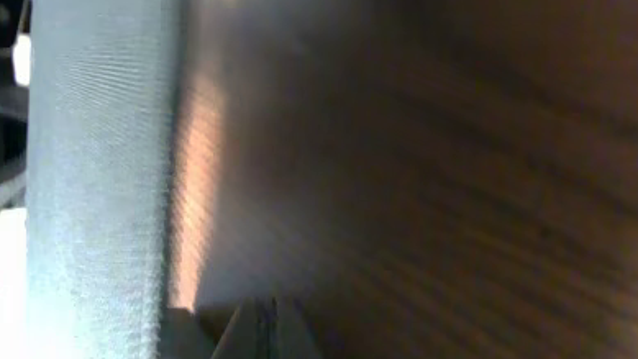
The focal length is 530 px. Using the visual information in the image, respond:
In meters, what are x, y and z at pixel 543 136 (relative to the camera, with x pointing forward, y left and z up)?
(0.114, -0.046, 0.009)

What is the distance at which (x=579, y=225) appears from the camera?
10.9 cm

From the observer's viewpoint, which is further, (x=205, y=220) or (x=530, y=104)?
(x=205, y=220)

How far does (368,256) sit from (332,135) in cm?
4.1

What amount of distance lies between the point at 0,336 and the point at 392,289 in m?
1.001

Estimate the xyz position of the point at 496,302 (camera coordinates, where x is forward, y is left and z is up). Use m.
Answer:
(0.124, -0.039, -0.027)

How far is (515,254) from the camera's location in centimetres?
12.0

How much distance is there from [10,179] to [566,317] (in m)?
0.223

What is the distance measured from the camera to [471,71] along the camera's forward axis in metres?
0.129

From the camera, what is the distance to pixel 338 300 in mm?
174

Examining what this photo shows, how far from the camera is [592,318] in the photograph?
0.107m

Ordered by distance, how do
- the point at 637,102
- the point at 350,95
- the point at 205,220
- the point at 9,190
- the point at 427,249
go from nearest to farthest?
the point at 637,102 → the point at 427,249 → the point at 350,95 → the point at 9,190 → the point at 205,220

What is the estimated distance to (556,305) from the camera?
0.113 m

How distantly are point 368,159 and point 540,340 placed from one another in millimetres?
66

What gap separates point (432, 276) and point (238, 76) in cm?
13.6

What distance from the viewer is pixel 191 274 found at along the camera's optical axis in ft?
0.934

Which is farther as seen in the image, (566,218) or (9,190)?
(9,190)

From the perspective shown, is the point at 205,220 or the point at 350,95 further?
the point at 205,220

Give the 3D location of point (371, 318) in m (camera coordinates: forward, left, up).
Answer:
(0.160, -0.015, -0.040)

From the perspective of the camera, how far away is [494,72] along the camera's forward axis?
12.3 cm

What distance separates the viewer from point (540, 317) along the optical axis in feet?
0.381

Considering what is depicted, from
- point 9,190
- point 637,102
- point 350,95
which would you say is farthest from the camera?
point 9,190

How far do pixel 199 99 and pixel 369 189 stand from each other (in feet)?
0.489
